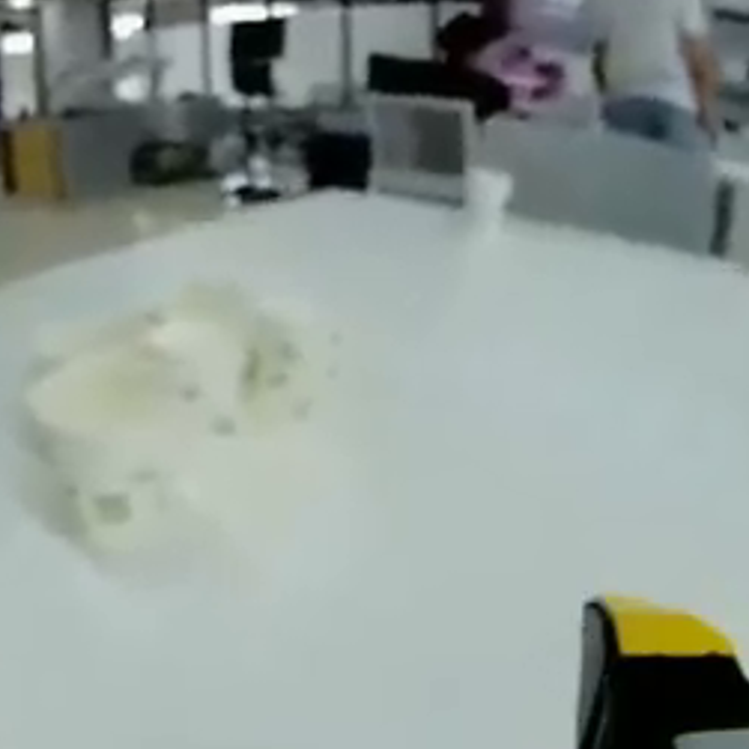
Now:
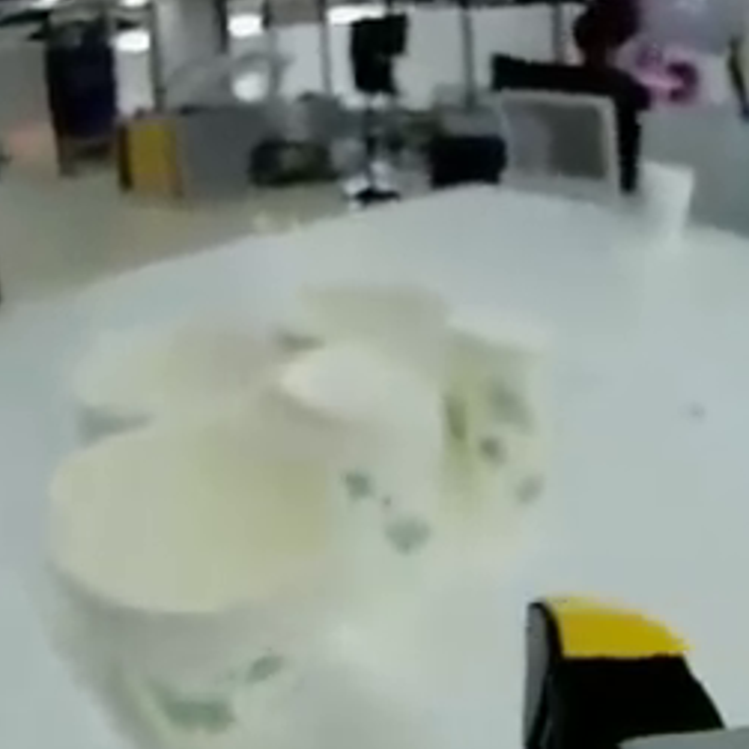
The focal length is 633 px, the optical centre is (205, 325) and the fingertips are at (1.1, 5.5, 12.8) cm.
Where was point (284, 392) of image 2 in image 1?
[180, 385]
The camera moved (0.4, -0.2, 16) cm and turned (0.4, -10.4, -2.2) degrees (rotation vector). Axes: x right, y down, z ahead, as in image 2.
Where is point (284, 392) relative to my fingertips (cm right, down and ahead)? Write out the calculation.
Match in image 1: (180, 385)
Lens distortion: small
Without the rotation = (180, 385) rotated by (-0.4, 10.4, 2.2) degrees = (293, 391)
Shift in x = 293 − 284 = 9 px, too small to triangulate
Depth ≈ 19.1 cm
Right of the camera = (x − centre x) × depth / focal length = (284 − 205) × 19.1 / 633 = 2.4 cm
Down from the camera = (y − centre y) × depth / focal length = (392 − 325) × 19.1 / 633 = 2.0 cm
From the fingertips = (right, down, depth) − fingertips = (2.4, 2.0, 19.1) − (1.1, 5.5, 12.8) = (1.3, -3.5, 6.3) cm
If I closed now, would that point be between the fingertips? no
